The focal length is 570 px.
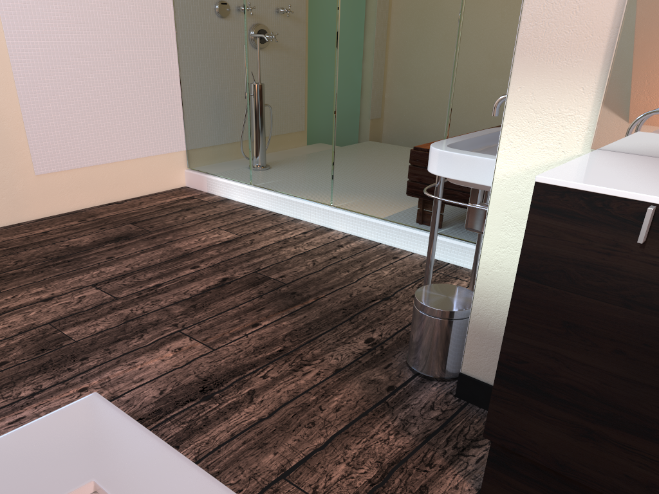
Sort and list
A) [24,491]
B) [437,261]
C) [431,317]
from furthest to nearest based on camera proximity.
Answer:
[437,261]
[431,317]
[24,491]

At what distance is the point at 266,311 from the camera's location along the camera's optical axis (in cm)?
238

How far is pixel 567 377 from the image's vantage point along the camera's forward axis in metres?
1.18

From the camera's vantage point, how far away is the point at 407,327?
7.52 feet

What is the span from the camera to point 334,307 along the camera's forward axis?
7.97ft

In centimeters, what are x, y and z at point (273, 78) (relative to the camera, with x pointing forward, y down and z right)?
(332, -111, -32)

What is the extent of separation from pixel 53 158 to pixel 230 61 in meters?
1.20

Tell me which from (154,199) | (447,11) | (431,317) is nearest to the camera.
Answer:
(431,317)

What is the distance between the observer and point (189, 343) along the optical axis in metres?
2.14

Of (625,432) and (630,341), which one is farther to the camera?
(625,432)

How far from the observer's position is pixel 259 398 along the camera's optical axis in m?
1.84

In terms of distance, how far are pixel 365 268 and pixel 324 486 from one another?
1455 mm

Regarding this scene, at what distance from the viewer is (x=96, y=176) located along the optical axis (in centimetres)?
361

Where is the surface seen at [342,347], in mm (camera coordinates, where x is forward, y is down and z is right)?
(2140, 290, 50)

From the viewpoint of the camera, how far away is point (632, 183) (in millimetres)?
1029

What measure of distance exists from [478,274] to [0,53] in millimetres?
2797

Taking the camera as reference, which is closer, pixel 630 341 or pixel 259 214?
pixel 630 341

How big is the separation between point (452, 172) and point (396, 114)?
3.91 feet

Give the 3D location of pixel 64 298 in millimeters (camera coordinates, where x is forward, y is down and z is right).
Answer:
(2445, 124, -1136)

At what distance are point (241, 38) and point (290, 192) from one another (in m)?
0.95

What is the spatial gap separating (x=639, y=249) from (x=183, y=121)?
3.51 m

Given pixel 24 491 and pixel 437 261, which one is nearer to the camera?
pixel 24 491

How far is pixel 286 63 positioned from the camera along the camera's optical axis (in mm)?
3225
